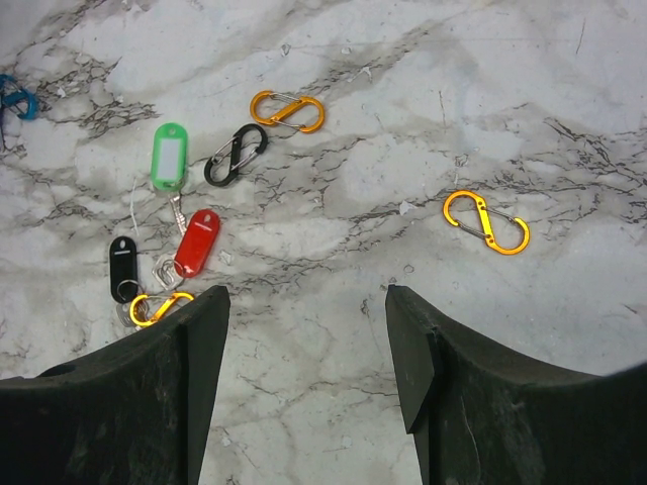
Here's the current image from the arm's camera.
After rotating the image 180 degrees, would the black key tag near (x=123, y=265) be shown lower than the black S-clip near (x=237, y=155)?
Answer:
No
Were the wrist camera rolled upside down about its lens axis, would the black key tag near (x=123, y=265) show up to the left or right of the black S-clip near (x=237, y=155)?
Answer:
Right
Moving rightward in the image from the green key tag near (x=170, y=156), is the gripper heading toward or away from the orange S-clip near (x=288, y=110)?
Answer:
Toward
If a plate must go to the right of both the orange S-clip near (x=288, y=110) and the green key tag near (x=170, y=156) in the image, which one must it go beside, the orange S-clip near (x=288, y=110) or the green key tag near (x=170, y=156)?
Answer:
The orange S-clip
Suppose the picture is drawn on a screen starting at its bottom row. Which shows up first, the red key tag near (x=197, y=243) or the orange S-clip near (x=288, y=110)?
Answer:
The red key tag
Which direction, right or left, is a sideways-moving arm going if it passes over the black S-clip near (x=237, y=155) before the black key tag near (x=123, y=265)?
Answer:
Left
